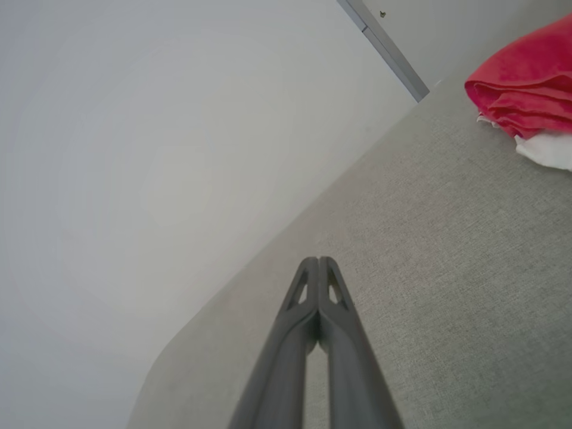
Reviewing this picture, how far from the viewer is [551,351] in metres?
0.13

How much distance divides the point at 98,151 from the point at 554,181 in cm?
68.4

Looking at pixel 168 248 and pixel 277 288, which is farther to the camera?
pixel 168 248

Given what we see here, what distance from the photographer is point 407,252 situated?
0.742ft

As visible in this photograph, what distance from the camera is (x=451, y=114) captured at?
0.29 m

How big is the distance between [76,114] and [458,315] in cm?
66.5

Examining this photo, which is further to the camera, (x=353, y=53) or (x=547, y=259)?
(x=353, y=53)

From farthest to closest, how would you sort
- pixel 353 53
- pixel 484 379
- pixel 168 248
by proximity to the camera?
pixel 168 248
pixel 353 53
pixel 484 379

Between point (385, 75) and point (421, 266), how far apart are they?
0.44m

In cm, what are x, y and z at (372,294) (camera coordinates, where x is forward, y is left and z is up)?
(23.3, -7.0, -6.4)

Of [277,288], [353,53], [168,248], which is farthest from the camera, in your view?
[168,248]

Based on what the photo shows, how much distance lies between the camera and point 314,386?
22.6 centimetres

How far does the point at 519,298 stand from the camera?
149 mm

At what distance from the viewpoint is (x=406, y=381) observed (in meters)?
0.18

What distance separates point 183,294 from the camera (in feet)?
2.40

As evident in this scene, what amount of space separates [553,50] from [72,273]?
85.1cm

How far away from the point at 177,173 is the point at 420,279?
21.71 inches

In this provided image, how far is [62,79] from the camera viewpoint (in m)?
0.53

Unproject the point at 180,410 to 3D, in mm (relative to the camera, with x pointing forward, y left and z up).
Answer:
(401, 140, -261)

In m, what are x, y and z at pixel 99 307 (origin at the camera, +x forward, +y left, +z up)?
(0.712, 0.428, -0.215)

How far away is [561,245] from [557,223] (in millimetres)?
14

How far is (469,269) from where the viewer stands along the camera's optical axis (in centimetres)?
18.0

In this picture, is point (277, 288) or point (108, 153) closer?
point (277, 288)
